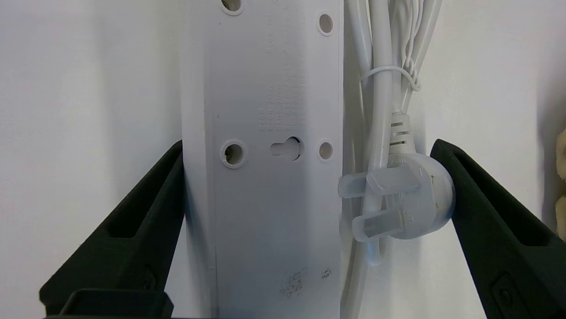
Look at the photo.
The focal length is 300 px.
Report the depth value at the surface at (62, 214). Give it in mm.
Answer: 118 millimeters
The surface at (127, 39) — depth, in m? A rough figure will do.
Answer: 0.12 meters
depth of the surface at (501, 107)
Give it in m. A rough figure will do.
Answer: 0.15 meters
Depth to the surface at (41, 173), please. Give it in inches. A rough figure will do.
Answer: 5 inches
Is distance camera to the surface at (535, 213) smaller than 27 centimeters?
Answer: Yep
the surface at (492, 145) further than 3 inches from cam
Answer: Yep
